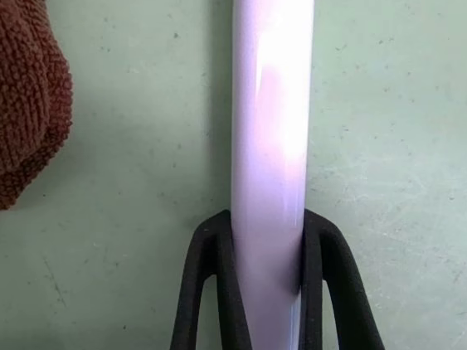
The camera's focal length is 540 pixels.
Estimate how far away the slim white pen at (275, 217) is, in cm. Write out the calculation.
Real size ≈ 1.3 cm
Endpoints: (232, 216), (303, 219)
Apparent size = √((303 − 232)² + (219 − 216)²) = 71 px
Depth = focal length × real size / apparent size = 540 × 1.3 / 71 = 9.9 cm
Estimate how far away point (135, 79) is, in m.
0.105
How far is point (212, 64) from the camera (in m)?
0.105
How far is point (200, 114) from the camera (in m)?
0.108
